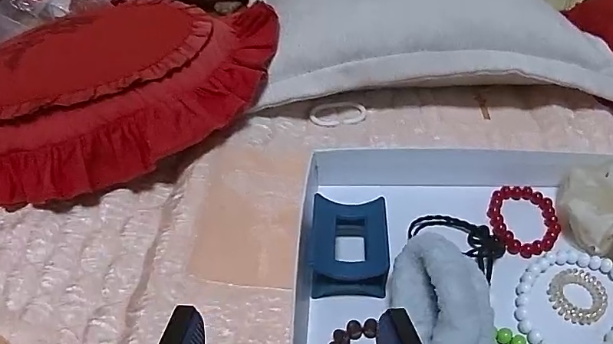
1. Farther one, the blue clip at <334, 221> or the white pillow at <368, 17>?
white pillow
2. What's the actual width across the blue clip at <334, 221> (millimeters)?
48
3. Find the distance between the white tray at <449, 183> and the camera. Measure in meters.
0.359
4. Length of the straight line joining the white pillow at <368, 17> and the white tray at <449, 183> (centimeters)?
17.9
